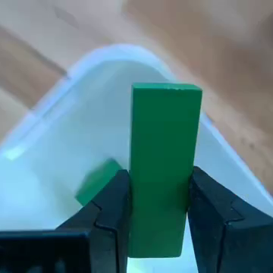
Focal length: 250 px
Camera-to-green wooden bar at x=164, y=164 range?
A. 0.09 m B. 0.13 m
A.
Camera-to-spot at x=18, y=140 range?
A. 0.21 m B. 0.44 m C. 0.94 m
A.
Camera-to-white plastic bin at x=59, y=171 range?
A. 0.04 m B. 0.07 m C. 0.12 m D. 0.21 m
D.
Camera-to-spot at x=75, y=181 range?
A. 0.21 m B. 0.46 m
A.
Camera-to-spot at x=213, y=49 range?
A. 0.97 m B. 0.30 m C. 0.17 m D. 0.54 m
C.
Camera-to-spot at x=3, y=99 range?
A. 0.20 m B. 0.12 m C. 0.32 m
A.
